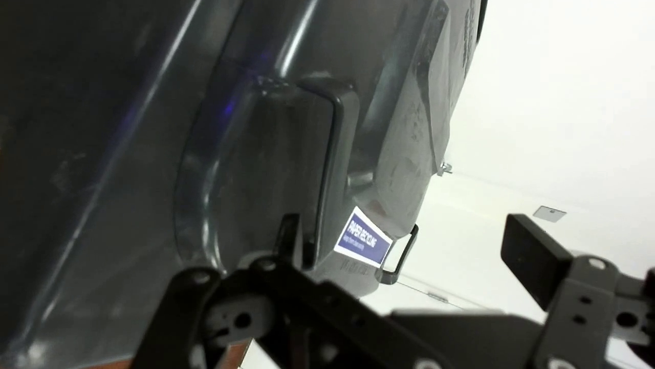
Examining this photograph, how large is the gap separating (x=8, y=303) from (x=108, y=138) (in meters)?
0.068

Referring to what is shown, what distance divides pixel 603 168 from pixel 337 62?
5.142 feet

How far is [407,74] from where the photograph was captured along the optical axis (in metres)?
0.231

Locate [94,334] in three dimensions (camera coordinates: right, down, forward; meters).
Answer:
(-0.097, 0.061, 0.154)

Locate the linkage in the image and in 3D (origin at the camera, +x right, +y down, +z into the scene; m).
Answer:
(337, 318), at (0.002, 0.030, 0.085)

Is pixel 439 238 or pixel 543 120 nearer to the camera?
pixel 543 120

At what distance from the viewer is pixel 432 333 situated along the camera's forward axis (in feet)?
0.290

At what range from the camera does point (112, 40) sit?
14.7 centimetres

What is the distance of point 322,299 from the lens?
0.299ft

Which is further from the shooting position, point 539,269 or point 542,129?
point 542,129

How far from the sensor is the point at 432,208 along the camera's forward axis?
2.724 metres

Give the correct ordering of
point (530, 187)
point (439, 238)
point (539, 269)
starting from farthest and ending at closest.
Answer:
point (439, 238) > point (530, 187) > point (539, 269)

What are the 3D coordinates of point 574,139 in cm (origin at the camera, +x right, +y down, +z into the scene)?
(84.3, -16.0, 129.9)

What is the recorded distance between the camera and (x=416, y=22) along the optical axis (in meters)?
0.231

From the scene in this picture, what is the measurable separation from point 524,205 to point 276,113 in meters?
2.226

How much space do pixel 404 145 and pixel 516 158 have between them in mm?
1567

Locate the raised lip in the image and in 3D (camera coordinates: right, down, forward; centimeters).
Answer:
(340,149), at (0.5, -1.6, 17.1)

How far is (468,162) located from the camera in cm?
191.2

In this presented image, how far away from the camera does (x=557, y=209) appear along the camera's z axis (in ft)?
6.379
